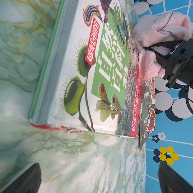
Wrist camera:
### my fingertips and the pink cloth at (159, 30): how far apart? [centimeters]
It measures 28.5cm.

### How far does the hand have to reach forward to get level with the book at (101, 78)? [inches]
That'd be 2.8in.

